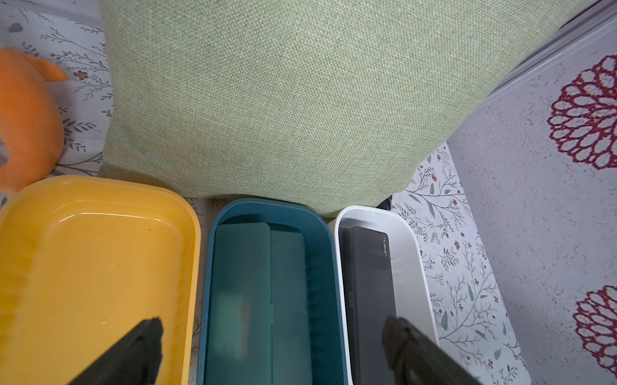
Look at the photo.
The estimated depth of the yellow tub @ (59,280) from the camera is 21.7 cm.
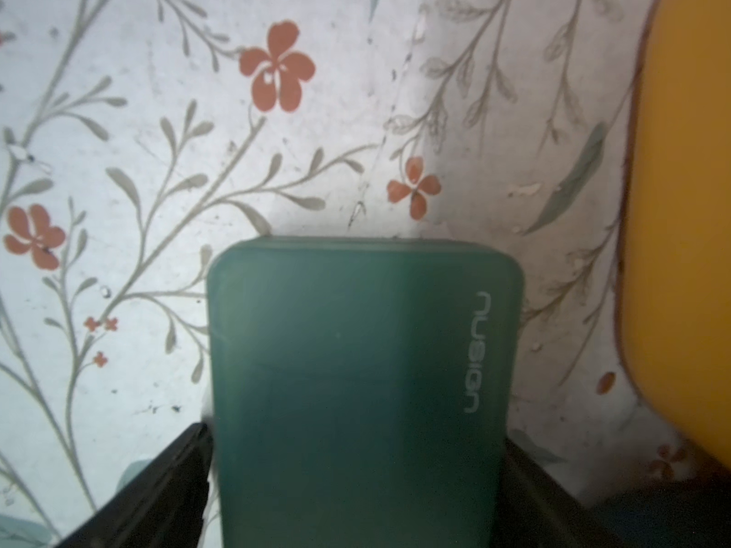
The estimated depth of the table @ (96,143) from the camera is 7.4 cm.
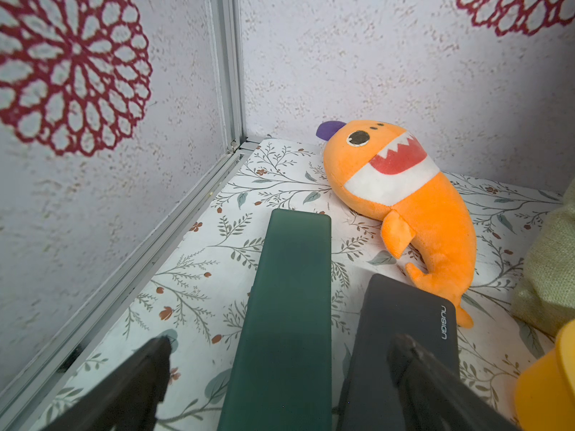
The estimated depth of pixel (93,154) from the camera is 24.4 cm.
